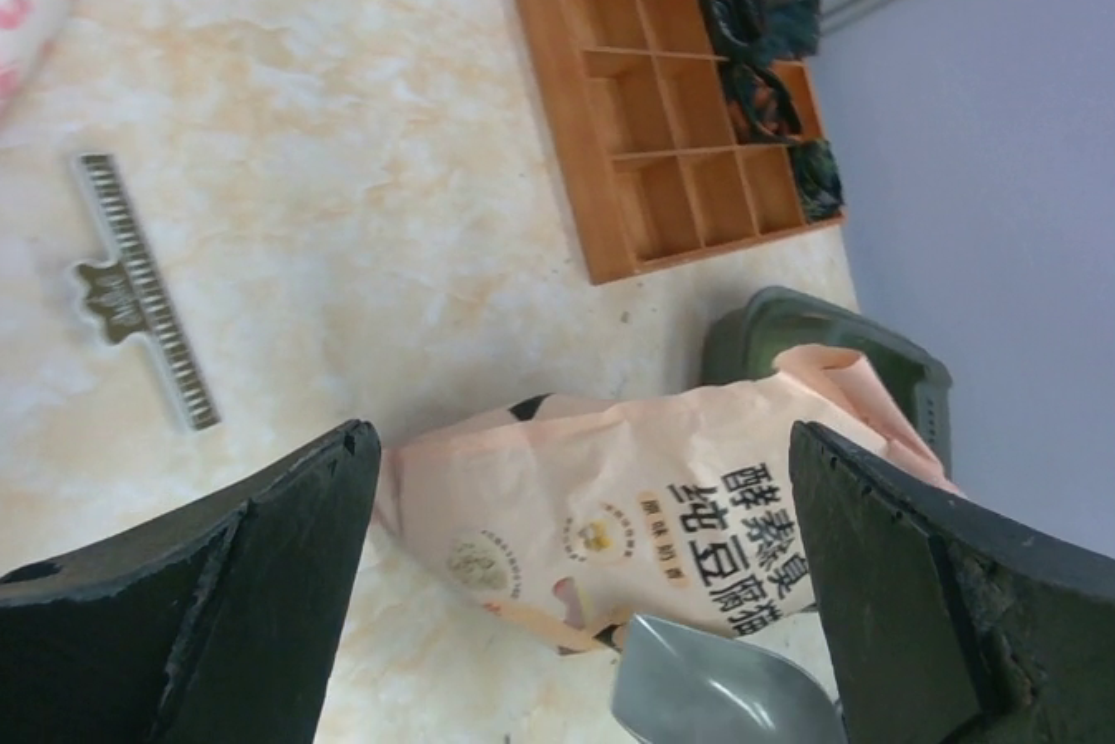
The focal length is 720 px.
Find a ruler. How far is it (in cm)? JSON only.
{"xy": [123, 304], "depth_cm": 34.3}
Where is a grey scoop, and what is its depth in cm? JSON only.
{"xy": [703, 686], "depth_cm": 35.0}
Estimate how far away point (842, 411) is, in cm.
31.5
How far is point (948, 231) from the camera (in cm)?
84.3
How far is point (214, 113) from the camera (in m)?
0.399
